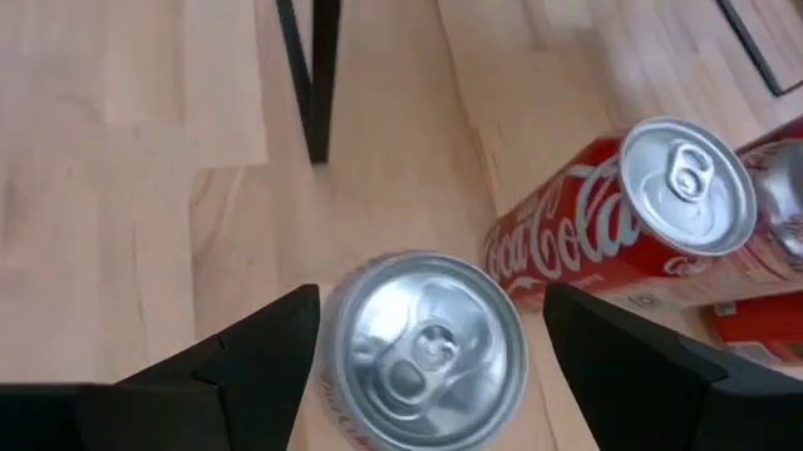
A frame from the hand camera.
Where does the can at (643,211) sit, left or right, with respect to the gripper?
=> Right.
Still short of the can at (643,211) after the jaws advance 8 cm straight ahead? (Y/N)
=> N.
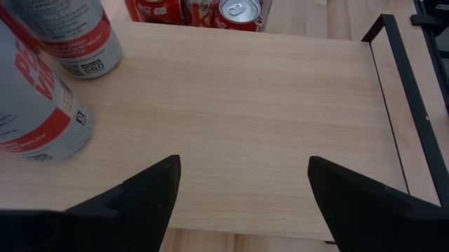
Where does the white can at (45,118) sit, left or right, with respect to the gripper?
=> Left.
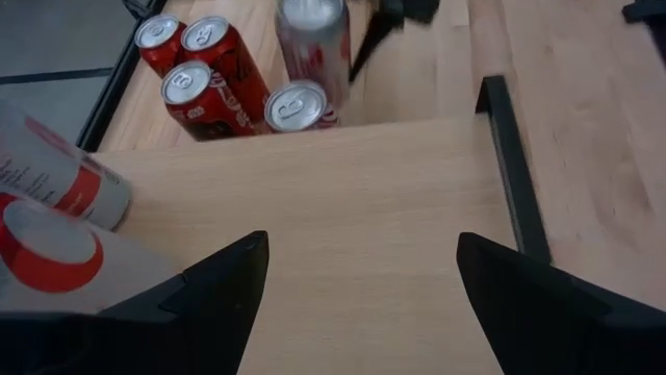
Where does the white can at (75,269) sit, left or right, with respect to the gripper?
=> Left.
